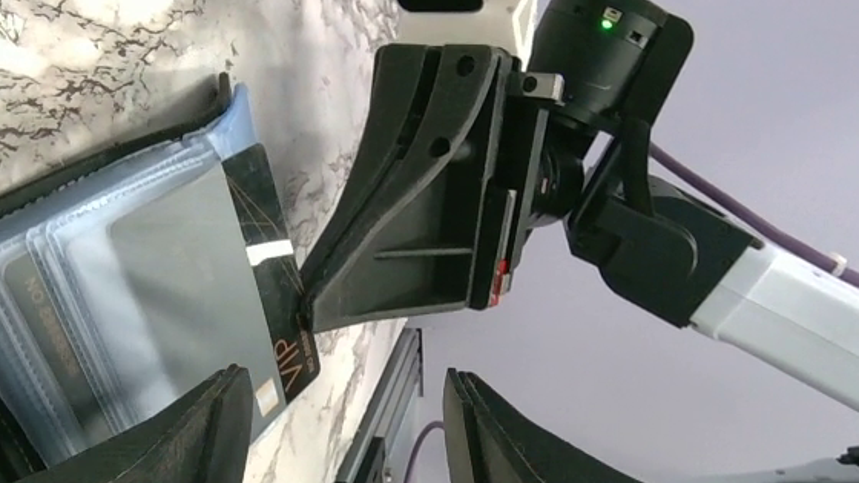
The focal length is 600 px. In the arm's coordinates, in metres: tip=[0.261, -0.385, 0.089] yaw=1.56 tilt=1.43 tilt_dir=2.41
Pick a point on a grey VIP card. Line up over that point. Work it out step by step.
Grey VIP card: pixel (178, 247)
Going straight down, the gripper lands at: (173, 377)
Gap right in the image ≈ -0.003 m
Gap up in the image ≈ 0.034 m
Image right, in the arm's axes = (cos(yaw), sin(yaw)) = (cos(1.56), sin(1.56)) = (0.011, 1.000)
Image up, in the arm's axes = (-sin(yaw), cos(yaw)) = (-1.000, 0.011)
Move = gap right × image right + gap up × image up = -0.003 × (0.011, 1.000) + 0.034 × (-1.000, 0.011) = (-0.034, -0.003) m
New position = tip + move = (0.261, -0.385) + (-0.034, -0.003) = (0.227, -0.388) m
Distance to move = √((-0.034)² + (-0.003)²) = 0.034 m
Lined up to begin with (within 0.02 m)? 0.034 ≥ 0.02, so no
